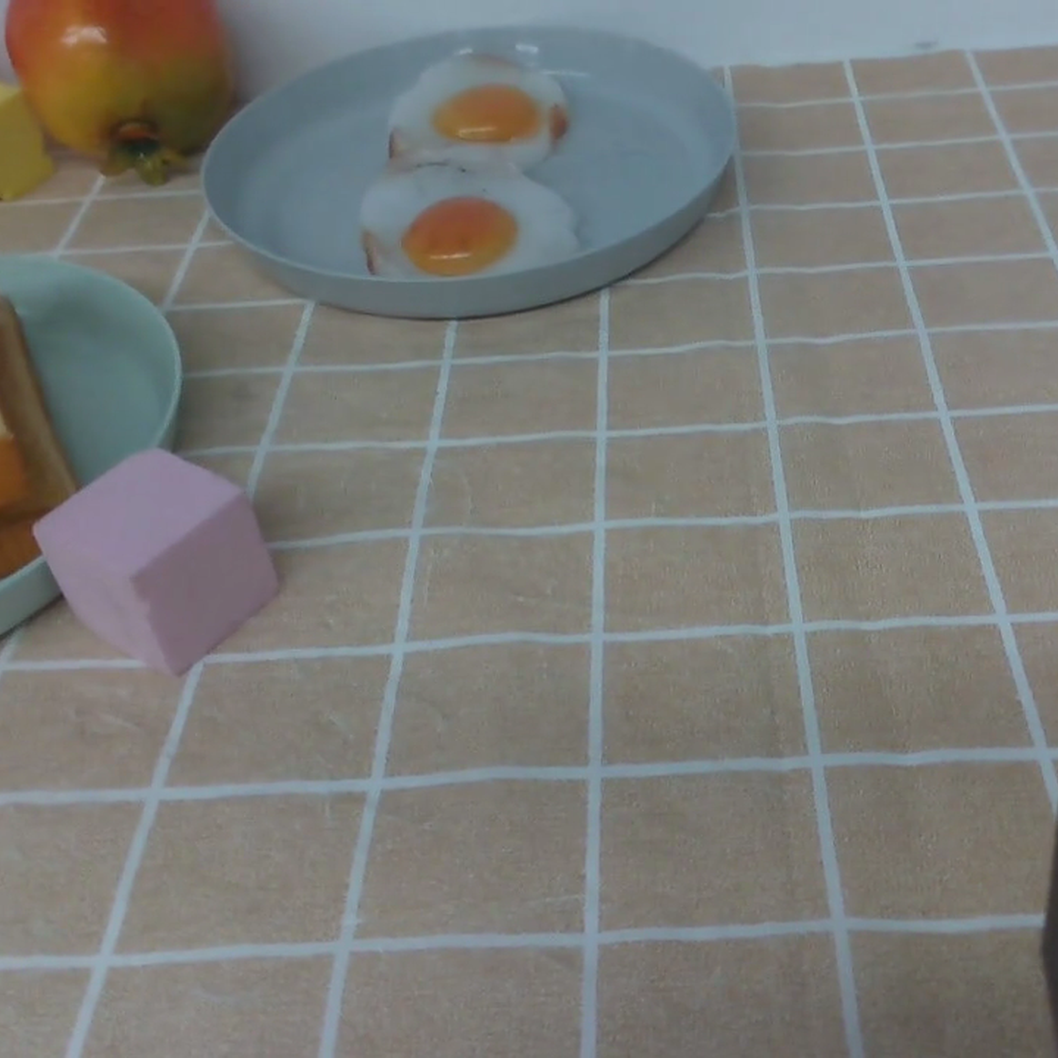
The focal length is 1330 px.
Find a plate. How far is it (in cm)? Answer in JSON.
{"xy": [638, 163], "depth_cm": 48.6}
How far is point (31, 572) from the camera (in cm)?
32.4
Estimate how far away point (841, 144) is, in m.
0.491
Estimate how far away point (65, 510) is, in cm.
31.3
